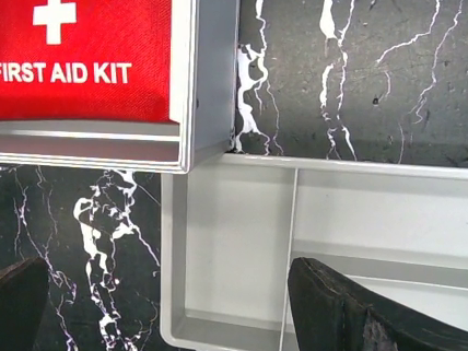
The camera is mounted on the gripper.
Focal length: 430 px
> how far till the fingertips are even with the grey divided tray at pixel column 442, row 240
I need it in inches. Leave out the unit.
3
> how far till the fingertips are even with the red pouch
I need it in inches. Leave out the unit.
7
> Is the grey divided tray at pixel column 442, row 240 located on the left relative to the gripper in this image? Return a boolean.
false
> Before grasping the red pouch, does the gripper need to go left? Return a boolean.
true
